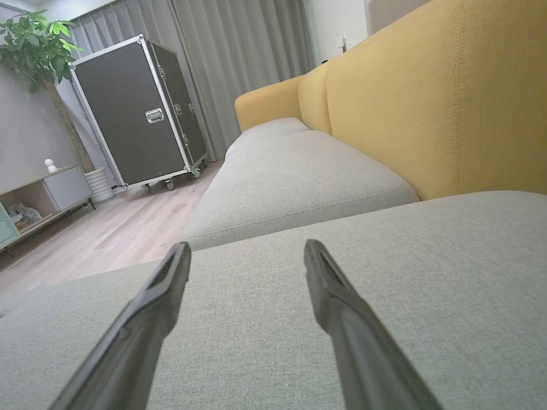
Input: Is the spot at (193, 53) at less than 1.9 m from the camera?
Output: No.
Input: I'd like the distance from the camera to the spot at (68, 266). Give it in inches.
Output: It's 59.8 in away.
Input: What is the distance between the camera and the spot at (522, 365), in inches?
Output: I'd say 7.2 in.
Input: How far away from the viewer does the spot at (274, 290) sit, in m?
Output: 0.302 m.
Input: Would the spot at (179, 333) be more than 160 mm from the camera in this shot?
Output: Yes.
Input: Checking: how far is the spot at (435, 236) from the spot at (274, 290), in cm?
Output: Just about 20.0 cm.
